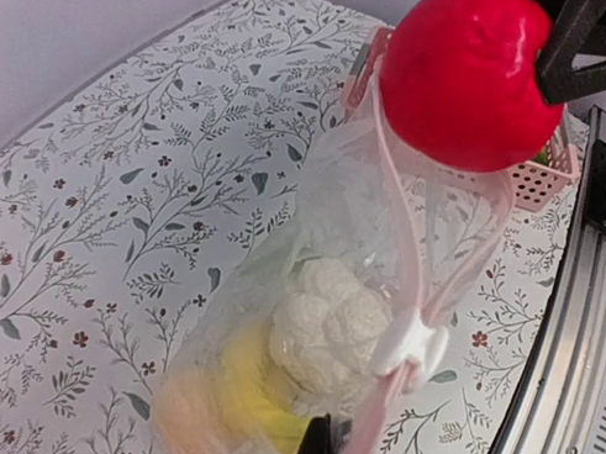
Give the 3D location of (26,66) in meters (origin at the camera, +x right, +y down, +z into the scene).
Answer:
(-0.403, -0.228, 0.490)

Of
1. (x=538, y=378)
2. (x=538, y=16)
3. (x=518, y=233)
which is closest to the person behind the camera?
(x=538, y=16)

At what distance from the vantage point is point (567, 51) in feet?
0.384

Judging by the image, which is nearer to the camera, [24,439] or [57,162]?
[24,439]

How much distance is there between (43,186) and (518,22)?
536 millimetres

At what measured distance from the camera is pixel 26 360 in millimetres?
350

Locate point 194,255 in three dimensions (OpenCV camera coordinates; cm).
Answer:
(-11.3, 3.0, 42.8)

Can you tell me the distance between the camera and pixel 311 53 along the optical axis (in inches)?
25.21

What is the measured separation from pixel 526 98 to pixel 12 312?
483 mm

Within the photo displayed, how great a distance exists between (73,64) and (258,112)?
1.048 feet

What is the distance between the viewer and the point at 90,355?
36.1 centimetres

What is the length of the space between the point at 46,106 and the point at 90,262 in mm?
309

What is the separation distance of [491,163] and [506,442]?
31.5 cm

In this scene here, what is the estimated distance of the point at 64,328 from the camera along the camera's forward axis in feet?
1.222

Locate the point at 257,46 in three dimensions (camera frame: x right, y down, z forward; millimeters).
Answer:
(-78, -296, 647)

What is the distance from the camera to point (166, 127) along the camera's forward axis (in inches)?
20.89

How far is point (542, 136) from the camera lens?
132mm

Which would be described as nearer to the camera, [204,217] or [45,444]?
[45,444]

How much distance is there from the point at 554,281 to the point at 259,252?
13.53 inches

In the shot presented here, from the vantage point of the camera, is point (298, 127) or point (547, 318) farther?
point (298, 127)

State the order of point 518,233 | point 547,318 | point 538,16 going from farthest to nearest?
1. point 518,233
2. point 547,318
3. point 538,16

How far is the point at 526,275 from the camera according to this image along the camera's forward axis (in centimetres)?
42.9

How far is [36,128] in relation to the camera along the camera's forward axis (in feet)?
1.725
